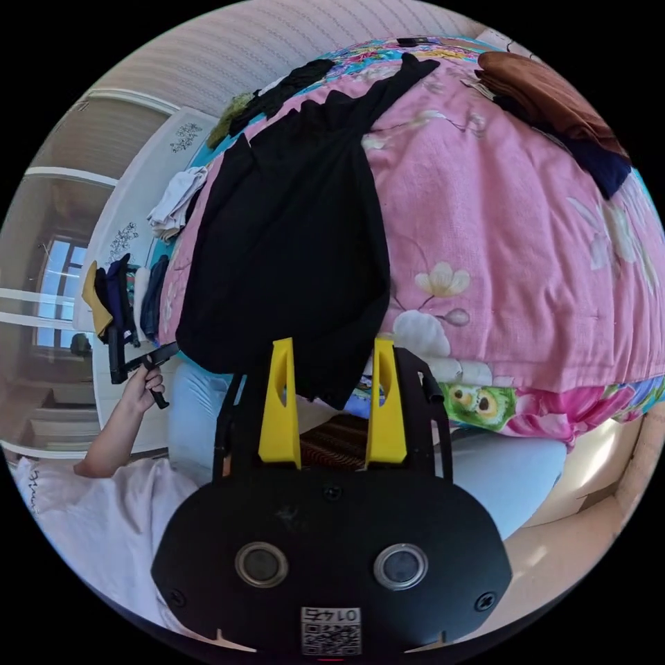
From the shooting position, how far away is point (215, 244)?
354 mm

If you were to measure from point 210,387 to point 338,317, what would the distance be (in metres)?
0.499

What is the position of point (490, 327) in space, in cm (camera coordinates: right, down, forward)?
(14.2, -1.0, 14.1)

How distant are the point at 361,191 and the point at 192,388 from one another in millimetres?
620

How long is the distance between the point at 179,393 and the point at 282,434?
60.5 centimetres

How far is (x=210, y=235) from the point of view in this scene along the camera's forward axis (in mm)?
375

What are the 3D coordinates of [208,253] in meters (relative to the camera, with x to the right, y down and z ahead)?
(-0.280, -0.194, 0.366)

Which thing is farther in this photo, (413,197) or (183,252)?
(183,252)

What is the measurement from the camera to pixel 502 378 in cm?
14.1

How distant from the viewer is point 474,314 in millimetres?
145

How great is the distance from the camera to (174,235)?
0.675m

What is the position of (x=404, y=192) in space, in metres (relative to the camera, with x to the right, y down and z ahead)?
(0.078, -0.156, 0.165)

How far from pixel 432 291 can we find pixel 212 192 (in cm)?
64.0

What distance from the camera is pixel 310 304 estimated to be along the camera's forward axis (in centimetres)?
23.5

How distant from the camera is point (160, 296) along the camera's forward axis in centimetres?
66.4

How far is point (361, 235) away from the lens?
199 mm

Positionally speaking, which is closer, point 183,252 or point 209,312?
point 209,312

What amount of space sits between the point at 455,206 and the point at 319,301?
0.599 feet

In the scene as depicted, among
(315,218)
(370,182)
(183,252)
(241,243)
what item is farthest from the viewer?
(183,252)

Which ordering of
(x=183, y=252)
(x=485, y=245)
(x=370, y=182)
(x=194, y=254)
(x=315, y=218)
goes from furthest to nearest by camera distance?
(x=183, y=252) > (x=194, y=254) > (x=315, y=218) > (x=370, y=182) > (x=485, y=245)

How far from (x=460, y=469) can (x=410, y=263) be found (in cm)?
23.1

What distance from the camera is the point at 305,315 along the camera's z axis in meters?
0.237
